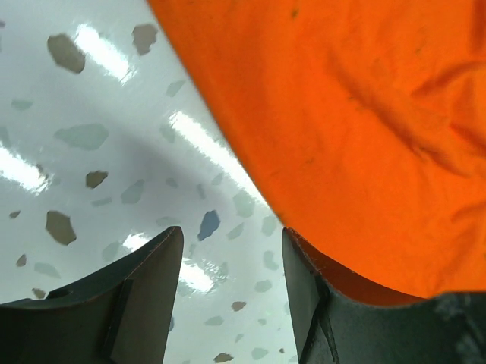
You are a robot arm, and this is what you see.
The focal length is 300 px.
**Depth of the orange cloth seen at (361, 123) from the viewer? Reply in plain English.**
The orange cloth seen at (361, 123) appears at a camera distance of 22.4 centimetres.

